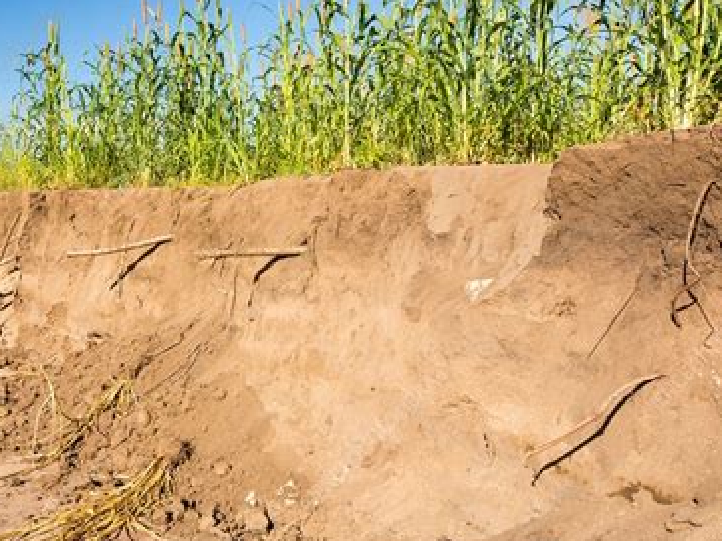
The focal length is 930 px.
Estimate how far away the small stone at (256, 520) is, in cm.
384.2
